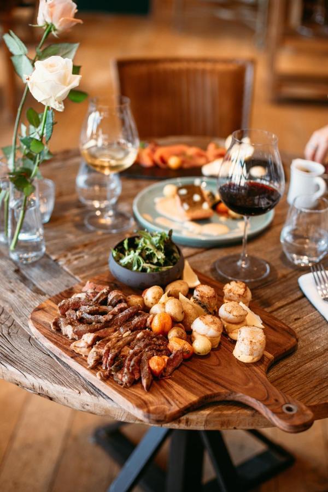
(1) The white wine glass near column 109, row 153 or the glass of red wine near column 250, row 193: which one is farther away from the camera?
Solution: white wine glass
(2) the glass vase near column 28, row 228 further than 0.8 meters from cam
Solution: Yes.
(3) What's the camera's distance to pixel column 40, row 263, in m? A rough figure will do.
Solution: 1.3
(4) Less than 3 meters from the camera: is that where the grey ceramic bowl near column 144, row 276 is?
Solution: Yes.
